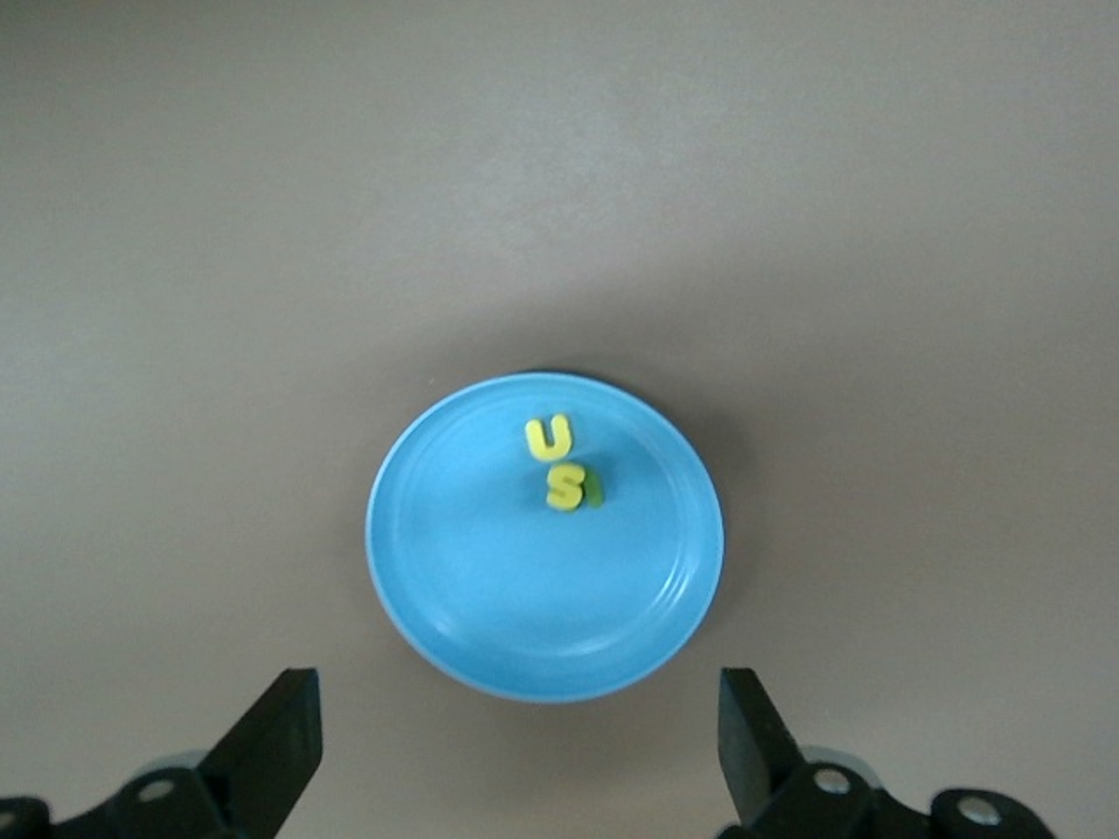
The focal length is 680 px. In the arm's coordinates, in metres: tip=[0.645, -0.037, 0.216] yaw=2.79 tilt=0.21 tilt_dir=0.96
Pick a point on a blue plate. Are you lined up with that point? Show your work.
Blue plate: at (507, 593)
Going straight down, the gripper lands at: (566, 427)
Offset right in the image: about -0.037 m
Offset up in the image: about -0.103 m
Image right, in the arm's axes = (cos(yaw), sin(yaw)) = (cos(2.79), sin(2.79)) = (-0.939, 0.344)
Image up, in the arm's axes = (-sin(yaw), cos(yaw)) = (-0.344, -0.939)
Move = offset right * image right + offset up * image up = -0.037 * (-0.939, 0.344) + (-0.103) * (-0.344, -0.939) = (0.070, 0.084) m
Target = tip + move = (0.645, -0.037) + (0.070, 0.084) = (0.715, 0.047) m
Length of the move = sqrt(0.070^2 + 0.084^2) = 0.109 m
Lined up (within 0.02 m)? 0.109 >= 0.02, so no
